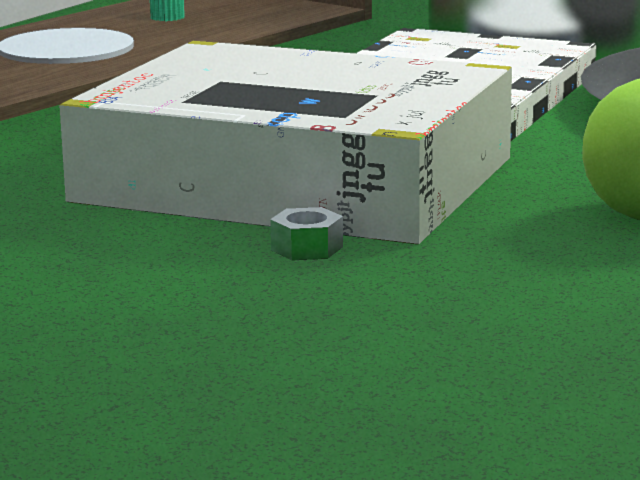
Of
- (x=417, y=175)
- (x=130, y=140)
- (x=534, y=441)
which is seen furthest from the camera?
(x=130, y=140)

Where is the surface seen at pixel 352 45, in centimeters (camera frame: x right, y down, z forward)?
(2.5, -14.8, 133.2)

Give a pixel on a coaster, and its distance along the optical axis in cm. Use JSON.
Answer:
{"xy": [66, 45], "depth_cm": 128.7}

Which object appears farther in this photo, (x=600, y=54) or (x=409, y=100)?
(x=600, y=54)

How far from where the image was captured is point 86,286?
2.791 feet

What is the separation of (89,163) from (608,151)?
281mm

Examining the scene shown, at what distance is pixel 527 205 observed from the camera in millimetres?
960

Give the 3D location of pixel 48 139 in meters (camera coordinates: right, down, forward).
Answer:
(-0.170, -0.063, 1.097)

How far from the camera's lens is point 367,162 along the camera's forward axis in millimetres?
897

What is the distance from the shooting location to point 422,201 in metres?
0.90

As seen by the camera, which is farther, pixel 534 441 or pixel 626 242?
pixel 626 242

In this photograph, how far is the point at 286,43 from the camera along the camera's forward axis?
1342 mm

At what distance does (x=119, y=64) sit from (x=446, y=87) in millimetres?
343

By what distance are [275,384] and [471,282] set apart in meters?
0.15

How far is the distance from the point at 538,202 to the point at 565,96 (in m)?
0.23

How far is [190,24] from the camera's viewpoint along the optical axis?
1.37m

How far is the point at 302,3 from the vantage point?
1439 millimetres

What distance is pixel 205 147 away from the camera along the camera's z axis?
3.053 feet
